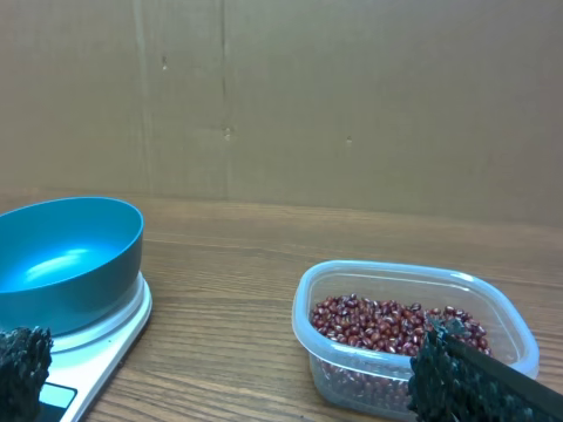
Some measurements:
To put the blue bowl at <40, 269> dead centre, is aiming the camera a bit more to the right the correct fix?
no

After a left-right mirror of this image, would the part of the white scale at <89, 351> sit in the left or right half?
right

If I flick the white scale at <89, 351> sideways toward whichever left-or-right border of the image is farthest, does it go right or left?
right

